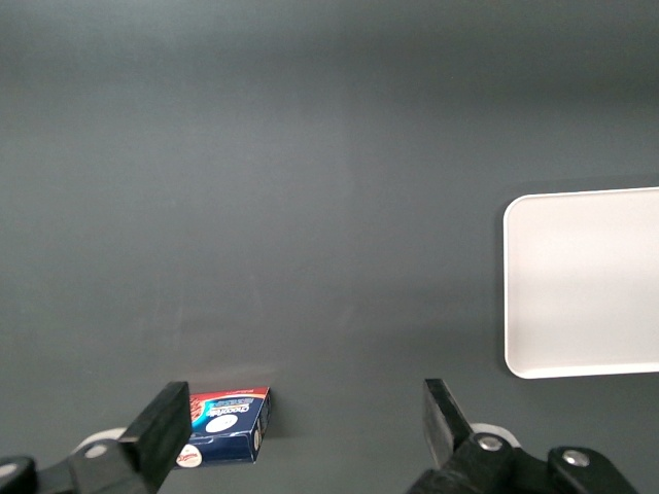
Query: Camera-to-spot at (544, 277) range? Measure in cm.
Result: 56.5 cm
Query: Does the gap between the lens and the spot at (343, 172) exceed 100 cm?
Result: No
Query: Find the depth of the spot at (614, 322). Measure in cm.
Result: 57.2 cm
